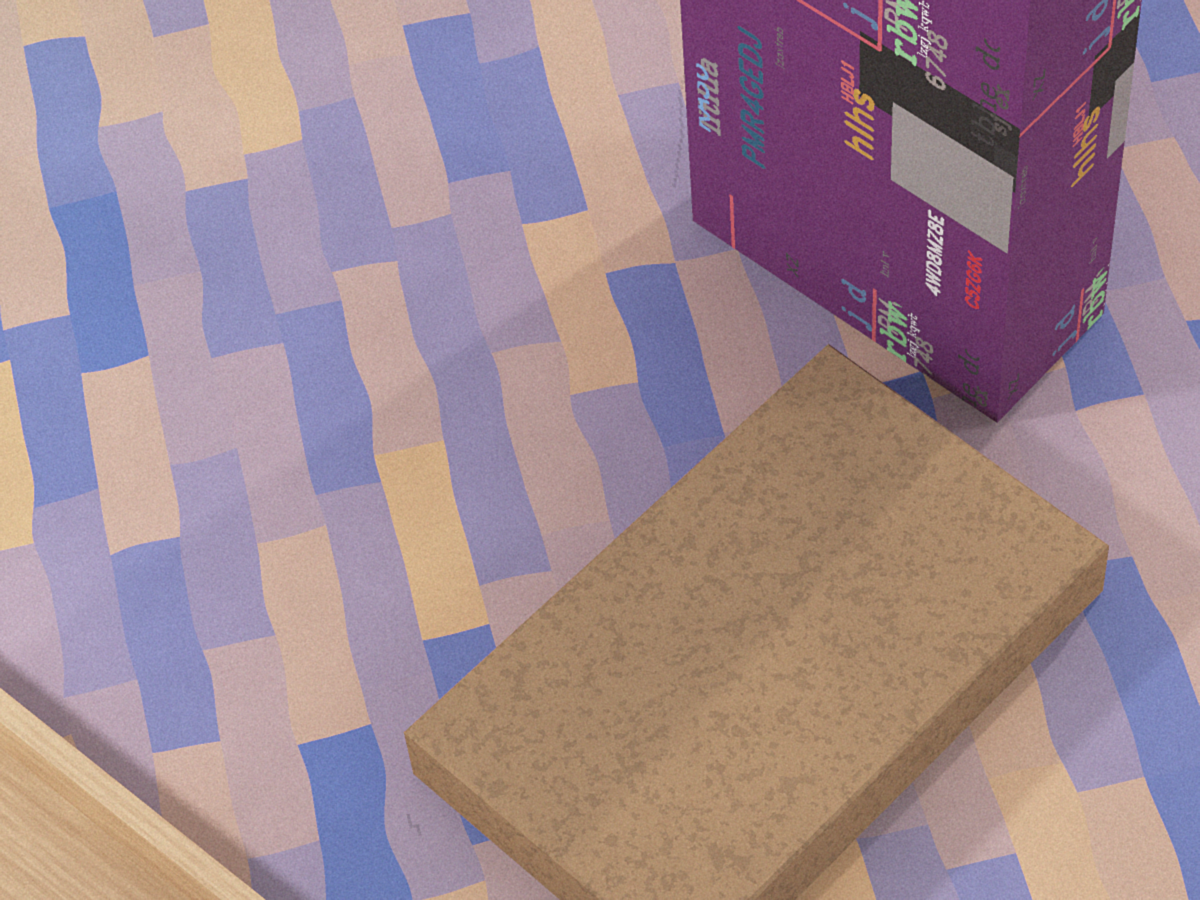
- How far does the camera sit from the point at column 698, row 40?
- About 0.717 m
- I want to know how far the point at column 515, row 557 is from the camera.
- About 0.728 m
- Please tell me whether the point at column 73, row 159 or the box seen at column 760, row 654 is farther from the camera.
- The point at column 73, row 159
- Between the box seen at column 760, row 654 and the point at column 515, row 557, how far is it?
- About 0.071 m
